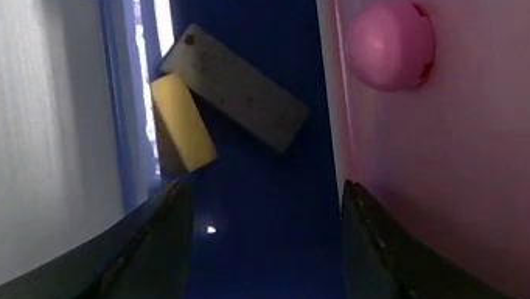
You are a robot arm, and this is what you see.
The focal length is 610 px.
tool tip to the pink cap at (389, 41), distance please 5.3 centimetres
